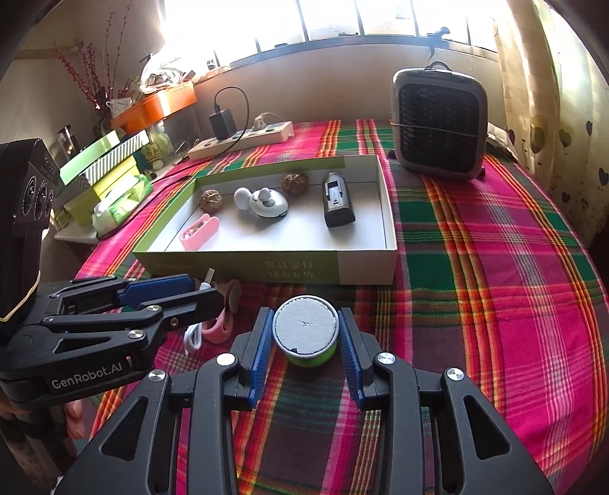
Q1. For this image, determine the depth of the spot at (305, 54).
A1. Approximately 43.0 cm.

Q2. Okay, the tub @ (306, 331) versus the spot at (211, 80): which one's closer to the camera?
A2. The tub @ (306, 331) is in front.

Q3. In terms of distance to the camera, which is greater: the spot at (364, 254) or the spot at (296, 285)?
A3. I think the spot at (296, 285).

